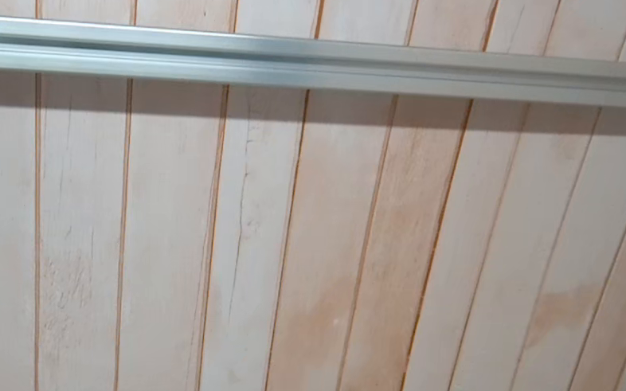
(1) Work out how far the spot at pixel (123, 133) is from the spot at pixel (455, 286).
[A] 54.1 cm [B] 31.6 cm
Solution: [B]
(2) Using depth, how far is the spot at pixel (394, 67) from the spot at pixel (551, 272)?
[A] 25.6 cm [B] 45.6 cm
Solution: [A]
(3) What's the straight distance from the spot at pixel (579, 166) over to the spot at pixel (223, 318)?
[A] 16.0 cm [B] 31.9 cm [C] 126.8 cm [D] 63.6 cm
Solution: [B]
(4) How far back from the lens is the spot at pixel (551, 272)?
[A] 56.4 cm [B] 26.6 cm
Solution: [A]
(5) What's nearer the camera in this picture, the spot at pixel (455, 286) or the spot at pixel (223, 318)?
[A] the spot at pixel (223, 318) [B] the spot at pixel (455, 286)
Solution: [A]
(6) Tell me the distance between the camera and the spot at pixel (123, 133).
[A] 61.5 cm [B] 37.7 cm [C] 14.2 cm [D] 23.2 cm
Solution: [B]
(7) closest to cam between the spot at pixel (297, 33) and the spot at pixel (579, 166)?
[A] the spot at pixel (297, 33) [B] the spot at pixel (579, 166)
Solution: [A]
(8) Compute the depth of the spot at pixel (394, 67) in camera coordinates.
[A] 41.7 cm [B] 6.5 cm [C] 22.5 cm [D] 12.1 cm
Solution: [A]
